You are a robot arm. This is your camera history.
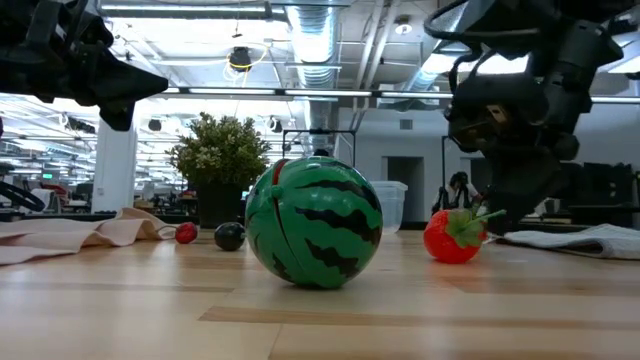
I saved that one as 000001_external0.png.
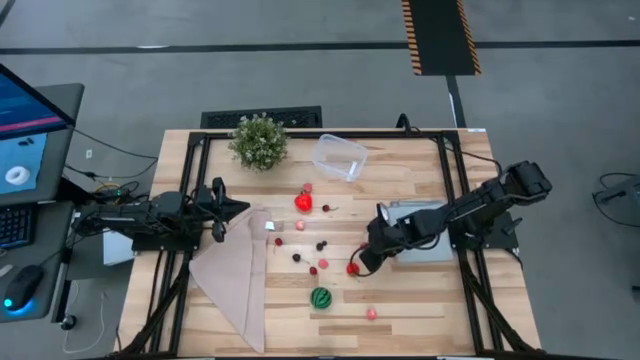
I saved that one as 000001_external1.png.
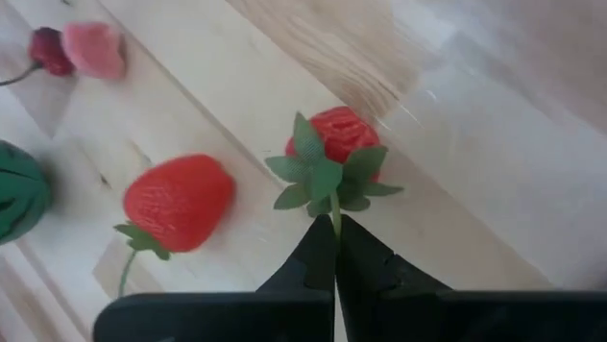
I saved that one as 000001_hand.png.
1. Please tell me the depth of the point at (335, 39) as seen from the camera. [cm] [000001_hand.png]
12.2
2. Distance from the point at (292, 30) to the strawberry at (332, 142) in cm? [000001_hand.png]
5.5
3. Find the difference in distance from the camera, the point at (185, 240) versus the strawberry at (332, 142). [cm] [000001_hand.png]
2.1
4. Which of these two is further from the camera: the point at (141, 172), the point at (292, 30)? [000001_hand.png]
point at (141, 172)
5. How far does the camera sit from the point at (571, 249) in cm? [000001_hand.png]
10.0
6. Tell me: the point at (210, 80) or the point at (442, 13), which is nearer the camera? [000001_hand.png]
point at (442, 13)
